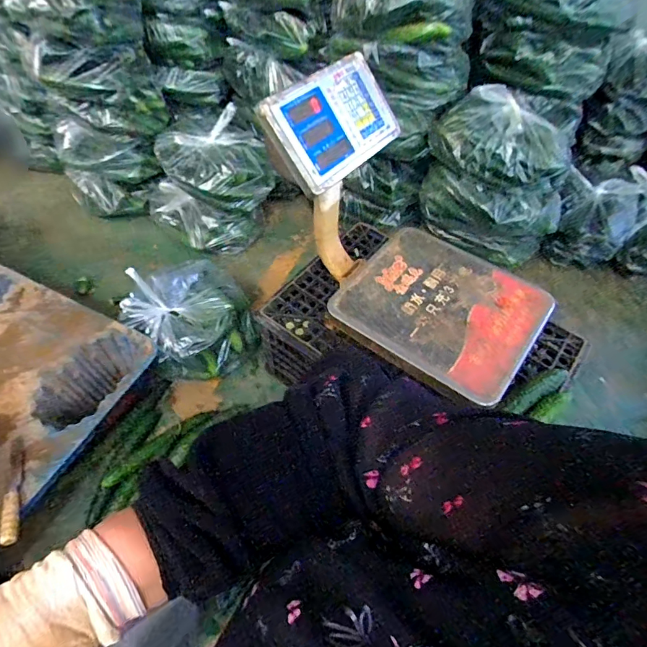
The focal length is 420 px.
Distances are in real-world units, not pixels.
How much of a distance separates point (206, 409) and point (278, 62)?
3.319 ft

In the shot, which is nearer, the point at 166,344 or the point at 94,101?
the point at 166,344

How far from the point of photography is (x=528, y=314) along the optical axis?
30.89 inches

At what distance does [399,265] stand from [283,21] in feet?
2.755

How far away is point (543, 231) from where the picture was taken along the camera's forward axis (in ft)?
3.939

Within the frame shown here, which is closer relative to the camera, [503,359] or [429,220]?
[503,359]

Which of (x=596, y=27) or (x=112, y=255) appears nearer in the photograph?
(x=596, y=27)

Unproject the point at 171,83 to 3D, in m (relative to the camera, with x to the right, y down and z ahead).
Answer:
(-0.487, -0.768, 1.337)

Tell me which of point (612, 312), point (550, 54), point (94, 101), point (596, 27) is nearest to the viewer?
point (596, 27)

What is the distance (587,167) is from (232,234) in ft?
3.928

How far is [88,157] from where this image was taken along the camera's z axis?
1.284 metres

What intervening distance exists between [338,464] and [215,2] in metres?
1.341

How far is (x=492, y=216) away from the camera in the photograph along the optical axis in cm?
112.3

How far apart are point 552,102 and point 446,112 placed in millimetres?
329

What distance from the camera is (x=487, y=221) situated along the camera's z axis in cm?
114.1

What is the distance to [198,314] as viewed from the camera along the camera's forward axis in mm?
1011

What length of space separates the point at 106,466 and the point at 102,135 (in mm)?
955

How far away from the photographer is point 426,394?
716 millimetres

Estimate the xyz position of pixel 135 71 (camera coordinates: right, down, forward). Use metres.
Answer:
(-0.535, -0.719, 1.193)

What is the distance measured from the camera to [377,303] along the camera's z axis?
789 mm

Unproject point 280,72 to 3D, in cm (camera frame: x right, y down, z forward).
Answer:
(-12.7, -74.6, 124.1)

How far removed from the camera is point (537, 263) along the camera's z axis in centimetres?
132.5

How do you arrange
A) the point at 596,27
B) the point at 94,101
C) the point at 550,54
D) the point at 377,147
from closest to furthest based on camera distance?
the point at 377,147, the point at 596,27, the point at 550,54, the point at 94,101
